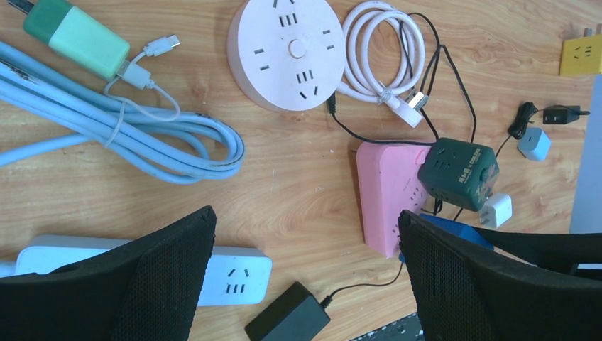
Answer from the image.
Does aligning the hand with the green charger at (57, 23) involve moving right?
No

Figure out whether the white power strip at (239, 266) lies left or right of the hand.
Left

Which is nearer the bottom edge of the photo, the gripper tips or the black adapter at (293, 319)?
The black adapter at (293, 319)

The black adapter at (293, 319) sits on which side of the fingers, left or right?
Left

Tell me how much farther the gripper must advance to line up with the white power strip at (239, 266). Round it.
1 in

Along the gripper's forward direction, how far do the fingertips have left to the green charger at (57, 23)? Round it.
3 in

